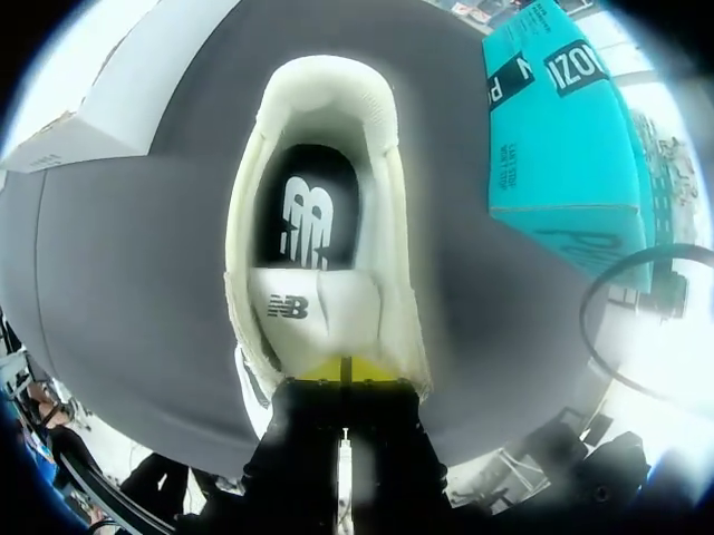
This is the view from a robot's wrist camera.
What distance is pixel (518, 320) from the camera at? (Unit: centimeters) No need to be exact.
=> 23 cm
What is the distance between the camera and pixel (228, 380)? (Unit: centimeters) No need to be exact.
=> 17 cm
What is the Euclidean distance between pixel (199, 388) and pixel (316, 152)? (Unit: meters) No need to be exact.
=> 0.22 m
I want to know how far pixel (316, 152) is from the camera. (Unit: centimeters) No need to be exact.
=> 13 cm
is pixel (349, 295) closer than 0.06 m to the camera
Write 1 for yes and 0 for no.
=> 0
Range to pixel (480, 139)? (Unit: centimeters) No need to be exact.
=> 19 cm
